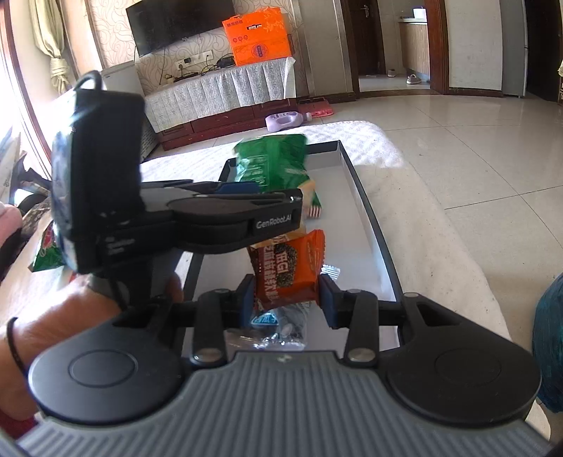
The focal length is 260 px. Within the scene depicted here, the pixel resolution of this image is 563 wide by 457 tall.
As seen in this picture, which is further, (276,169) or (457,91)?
(457,91)

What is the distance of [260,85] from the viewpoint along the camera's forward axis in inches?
65.34

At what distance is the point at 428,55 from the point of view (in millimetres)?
2196

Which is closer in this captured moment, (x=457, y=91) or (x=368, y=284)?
(x=368, y=284)

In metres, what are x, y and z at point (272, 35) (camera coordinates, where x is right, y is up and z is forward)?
(-0.092, 1.195, 1.422)

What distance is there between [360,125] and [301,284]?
17.14 inches

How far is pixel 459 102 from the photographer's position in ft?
6.028

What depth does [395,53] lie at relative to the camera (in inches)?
110.55

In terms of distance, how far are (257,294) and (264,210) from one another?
4.6 cm

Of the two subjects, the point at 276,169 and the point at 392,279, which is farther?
the point at 276,169

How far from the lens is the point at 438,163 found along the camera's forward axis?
1.156 metres

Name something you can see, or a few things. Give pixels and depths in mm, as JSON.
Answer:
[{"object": "orange snack packet", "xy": [286, 269], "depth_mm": 133}, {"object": "white worktop", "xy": [432, 253], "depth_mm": 221}]

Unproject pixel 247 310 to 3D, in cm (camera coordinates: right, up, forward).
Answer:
(-1.6, -3.9, 10.4)

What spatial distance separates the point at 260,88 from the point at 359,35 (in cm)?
214.7

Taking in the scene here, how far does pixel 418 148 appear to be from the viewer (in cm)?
130.0

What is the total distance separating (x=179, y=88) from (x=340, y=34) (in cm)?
134.4

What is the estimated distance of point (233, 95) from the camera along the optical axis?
67.30 inches

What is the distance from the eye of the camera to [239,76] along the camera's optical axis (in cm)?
161.0
